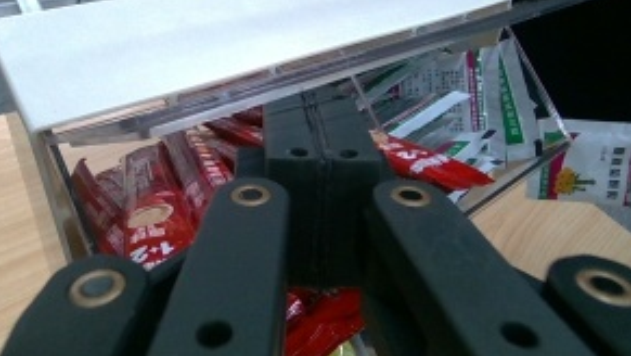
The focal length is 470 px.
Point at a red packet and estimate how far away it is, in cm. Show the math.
Pixel: (159, 233)
Edge pixels: (127, 212), (184, 198)
Apparent size = √((184 − 127)² + (212 − 198)²) = 59 px
Real size ≈ 2.0 cm
Distance from the camera = focal length × real size / apparent size = 470 × 2.0 / 59 = 15.9 cm
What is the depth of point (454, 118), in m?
0.249
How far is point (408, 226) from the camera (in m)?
0.071
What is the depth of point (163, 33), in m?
0.186
